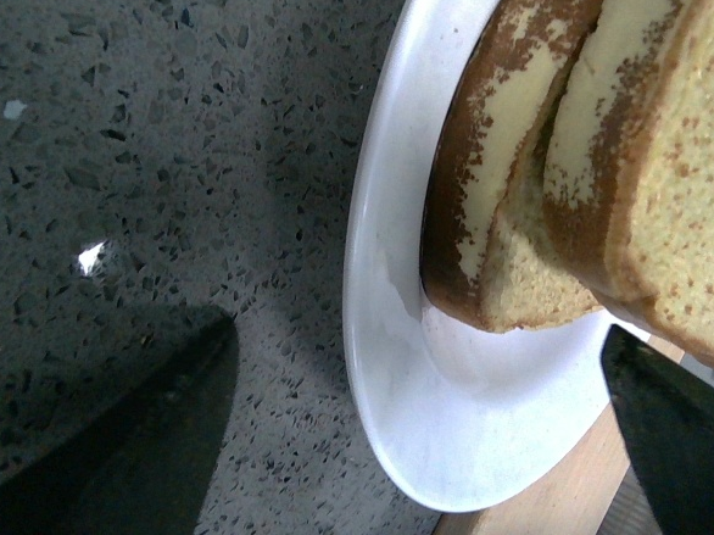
The plate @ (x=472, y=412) sits 49 mm from the gripper's fingertips.
